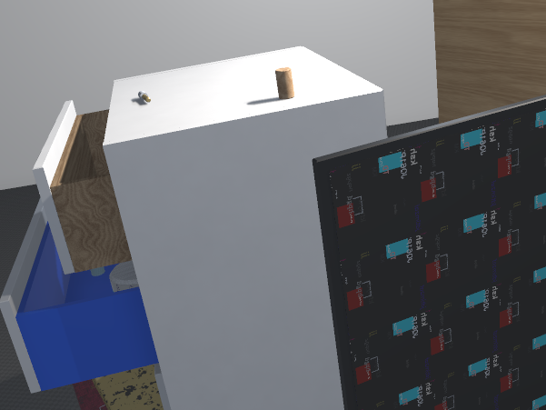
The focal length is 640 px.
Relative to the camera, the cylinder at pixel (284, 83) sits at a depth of seventy-five centimetres.
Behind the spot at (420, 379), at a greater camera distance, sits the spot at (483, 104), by seventy-eight centimetres.
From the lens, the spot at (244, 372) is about eighty-three centimetres away.
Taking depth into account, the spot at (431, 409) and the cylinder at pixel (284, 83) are thirty-nine centimetres apart.
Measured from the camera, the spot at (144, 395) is one hundred three centimetres away.
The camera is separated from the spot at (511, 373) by sixty-one centimetres.
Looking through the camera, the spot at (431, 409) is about fifty-nine centimetres away.
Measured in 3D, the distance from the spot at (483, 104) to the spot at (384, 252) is ninety-five centimetres.
